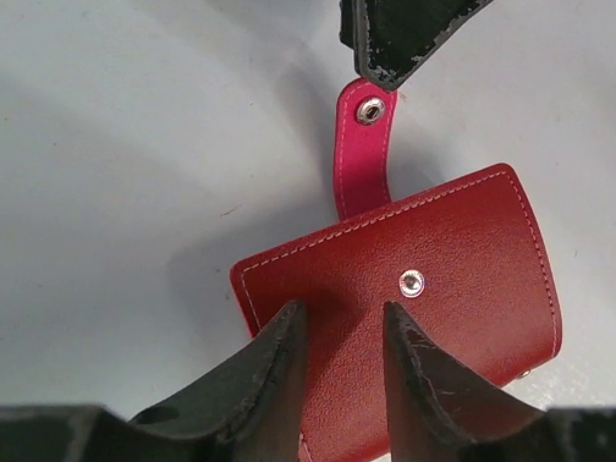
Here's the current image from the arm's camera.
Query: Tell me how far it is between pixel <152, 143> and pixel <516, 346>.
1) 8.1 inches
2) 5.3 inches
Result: 2
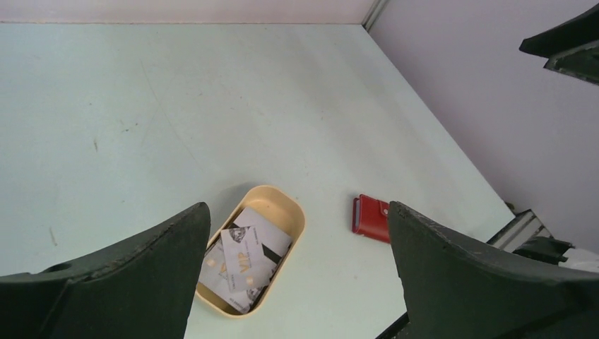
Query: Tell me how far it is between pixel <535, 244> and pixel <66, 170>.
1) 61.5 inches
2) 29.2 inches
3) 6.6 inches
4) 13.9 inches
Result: 2
